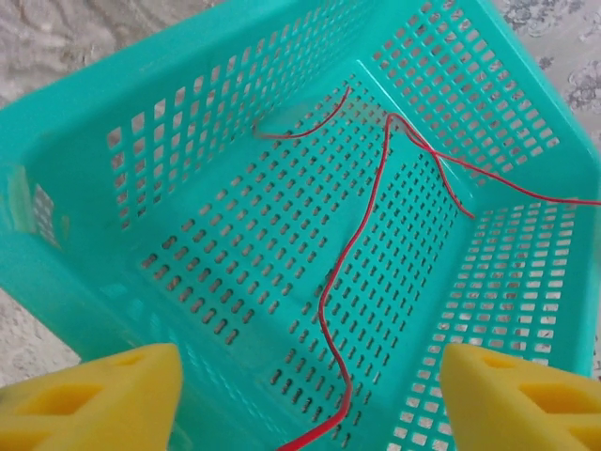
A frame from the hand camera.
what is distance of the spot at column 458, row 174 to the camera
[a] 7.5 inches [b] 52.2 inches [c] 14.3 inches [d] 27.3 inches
c
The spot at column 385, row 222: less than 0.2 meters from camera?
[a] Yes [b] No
b
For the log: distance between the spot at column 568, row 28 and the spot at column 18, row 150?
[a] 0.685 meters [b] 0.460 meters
b
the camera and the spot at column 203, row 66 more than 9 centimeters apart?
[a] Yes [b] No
a
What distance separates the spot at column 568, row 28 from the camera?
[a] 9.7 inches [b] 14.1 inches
b
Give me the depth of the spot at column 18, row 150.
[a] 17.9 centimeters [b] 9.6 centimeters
b
